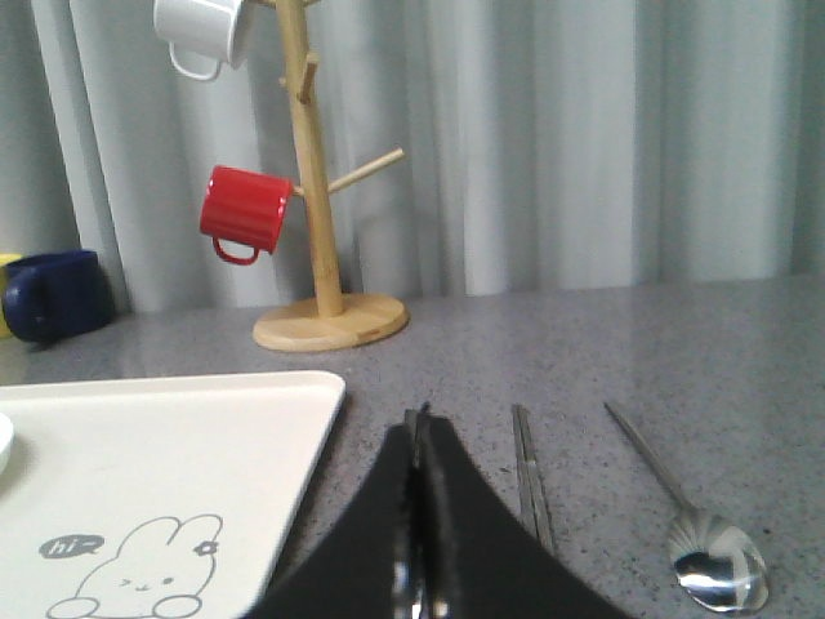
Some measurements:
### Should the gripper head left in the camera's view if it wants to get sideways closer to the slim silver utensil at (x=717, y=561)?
no

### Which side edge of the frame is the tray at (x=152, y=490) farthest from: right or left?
right

